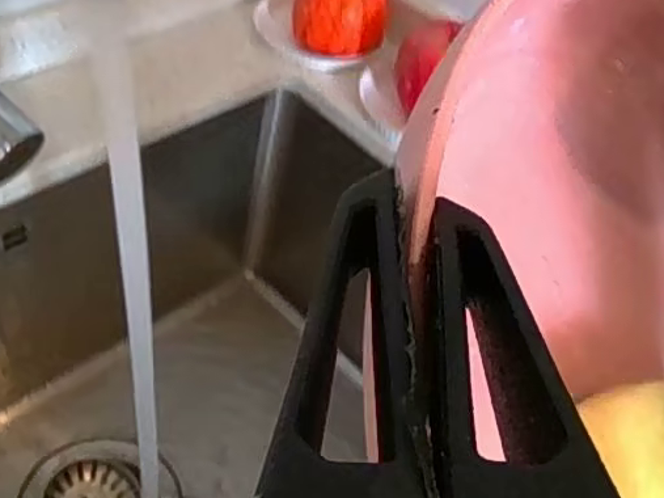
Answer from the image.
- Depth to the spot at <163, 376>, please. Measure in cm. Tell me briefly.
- Around 73.9 cm.
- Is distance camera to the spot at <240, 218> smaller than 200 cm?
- Yes
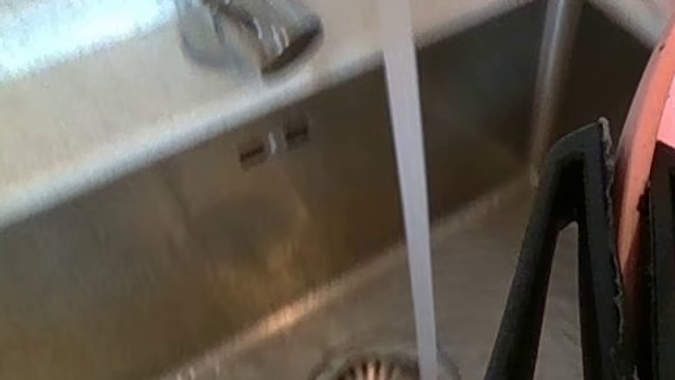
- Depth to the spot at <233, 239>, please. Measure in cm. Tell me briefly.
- Around 62.1 cm.
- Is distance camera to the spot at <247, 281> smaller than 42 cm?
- No
